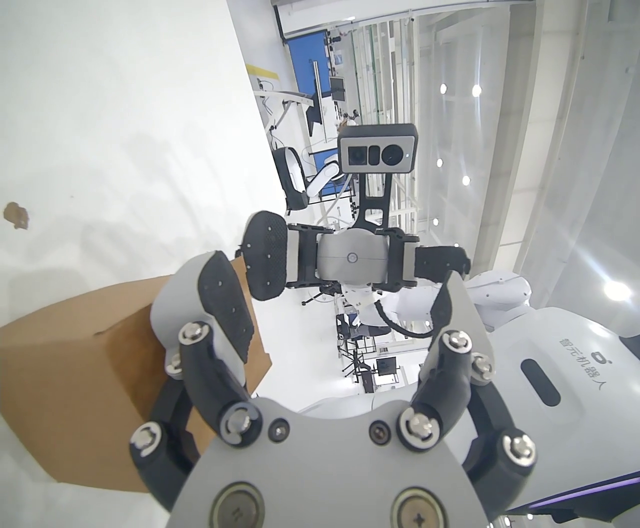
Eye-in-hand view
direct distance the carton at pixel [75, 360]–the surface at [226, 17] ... 0.62 metres
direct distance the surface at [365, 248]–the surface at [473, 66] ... 6.23 metres
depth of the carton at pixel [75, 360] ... 0.07 metres
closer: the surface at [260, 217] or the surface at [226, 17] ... the surface at [260, 217]
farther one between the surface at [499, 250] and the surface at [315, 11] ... the surface at [499, 250]
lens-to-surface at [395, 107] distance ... 5.75 metres
